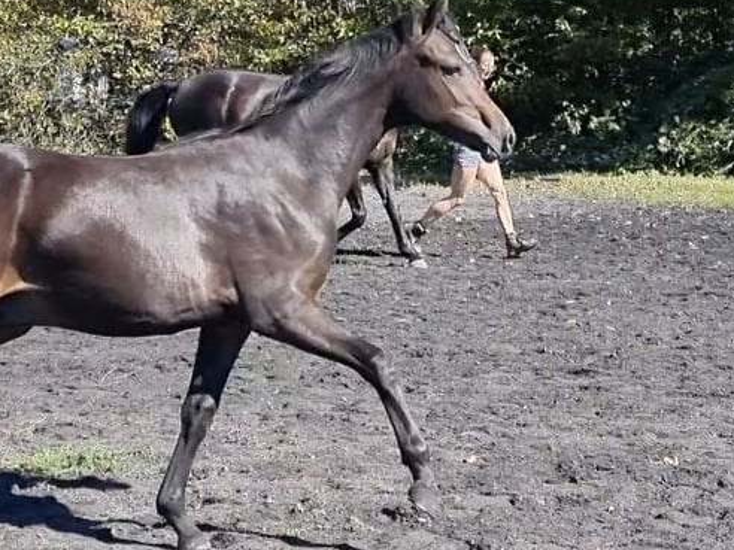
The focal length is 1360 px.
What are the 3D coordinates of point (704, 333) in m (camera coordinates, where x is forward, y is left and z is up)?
(9.89, -2.42, -0.42)

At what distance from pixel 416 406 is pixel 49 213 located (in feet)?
10.7

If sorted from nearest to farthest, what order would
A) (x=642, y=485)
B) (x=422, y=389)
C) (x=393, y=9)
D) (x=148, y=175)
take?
(x=148, y=175), (x=642, y=485), (x=422, y=389), (x=393, y=9)

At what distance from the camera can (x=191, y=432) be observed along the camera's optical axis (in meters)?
5.73

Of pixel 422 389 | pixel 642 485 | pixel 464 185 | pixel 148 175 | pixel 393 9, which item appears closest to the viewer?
pixel 148 175

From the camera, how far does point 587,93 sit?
22.4 metres

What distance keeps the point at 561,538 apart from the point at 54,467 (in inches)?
102

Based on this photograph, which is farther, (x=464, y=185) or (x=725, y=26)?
(x=725, y=26)

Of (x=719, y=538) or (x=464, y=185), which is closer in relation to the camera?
(x=719, y=538)

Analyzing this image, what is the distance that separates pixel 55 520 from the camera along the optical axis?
5845mm

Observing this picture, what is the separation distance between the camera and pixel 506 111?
73.8 feet

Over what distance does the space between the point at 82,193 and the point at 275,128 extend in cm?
91

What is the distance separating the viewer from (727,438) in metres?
7.22

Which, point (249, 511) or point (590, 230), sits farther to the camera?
point (590, 230)

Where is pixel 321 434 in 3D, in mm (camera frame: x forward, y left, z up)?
(7341, 246, -865)

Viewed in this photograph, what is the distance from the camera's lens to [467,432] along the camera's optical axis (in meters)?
7.32

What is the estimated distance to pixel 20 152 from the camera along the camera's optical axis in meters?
5.29

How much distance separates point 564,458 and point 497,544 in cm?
139

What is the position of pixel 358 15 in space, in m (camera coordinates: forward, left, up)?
(21.98, 0.14, 4.15)

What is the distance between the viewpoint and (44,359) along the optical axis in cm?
916

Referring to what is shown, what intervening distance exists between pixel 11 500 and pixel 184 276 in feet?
5.29

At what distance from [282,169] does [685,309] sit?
587cm

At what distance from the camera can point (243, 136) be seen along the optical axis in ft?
18.8
